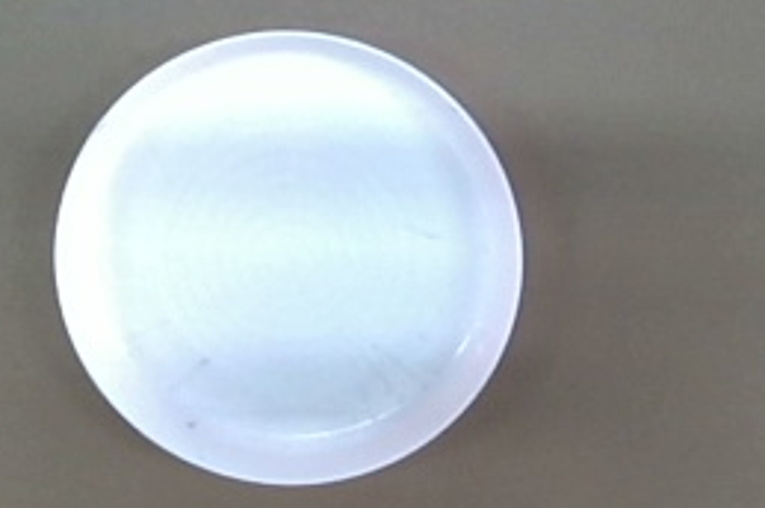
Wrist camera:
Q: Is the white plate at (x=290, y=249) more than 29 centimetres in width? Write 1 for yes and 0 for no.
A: 0
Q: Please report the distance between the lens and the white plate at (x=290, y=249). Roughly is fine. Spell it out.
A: Forty-six centimetres
